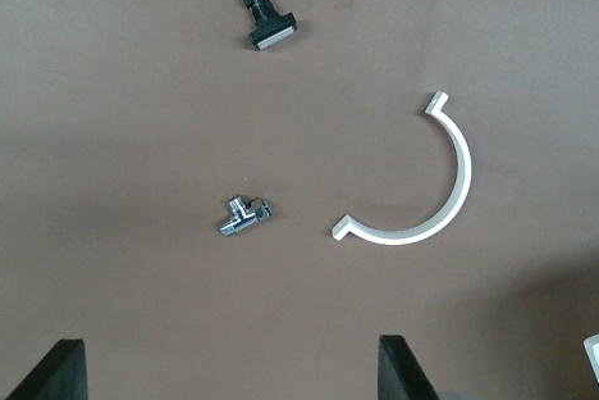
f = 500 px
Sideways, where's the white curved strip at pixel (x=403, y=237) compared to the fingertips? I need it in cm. 16.2 centimetres to the right, more or less.
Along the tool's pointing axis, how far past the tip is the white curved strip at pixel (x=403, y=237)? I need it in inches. 15.1 inches or so.
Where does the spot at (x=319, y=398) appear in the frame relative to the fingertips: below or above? In the frame, the spot at (x=319, y=398) is below the fingertips.
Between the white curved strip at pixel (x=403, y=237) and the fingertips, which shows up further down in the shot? In the shot, the fingertips appear further down.
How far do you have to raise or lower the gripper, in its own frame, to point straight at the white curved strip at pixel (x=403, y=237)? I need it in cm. Move 5.7 centimetres down.
